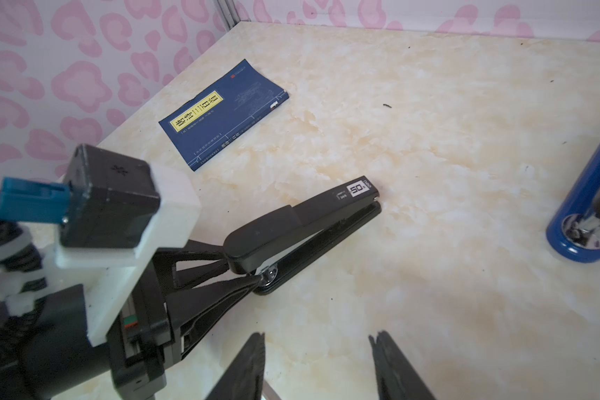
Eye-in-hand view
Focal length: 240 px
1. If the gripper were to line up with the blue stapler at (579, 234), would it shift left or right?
Looks like right.
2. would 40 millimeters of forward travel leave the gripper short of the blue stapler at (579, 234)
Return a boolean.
True
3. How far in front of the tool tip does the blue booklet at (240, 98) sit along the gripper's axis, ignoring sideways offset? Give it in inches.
Roughly 14.5 inches ahead of the tips.
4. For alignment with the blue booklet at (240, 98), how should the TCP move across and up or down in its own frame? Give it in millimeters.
You'd move 122 millimeters left and 68 millimeters up.
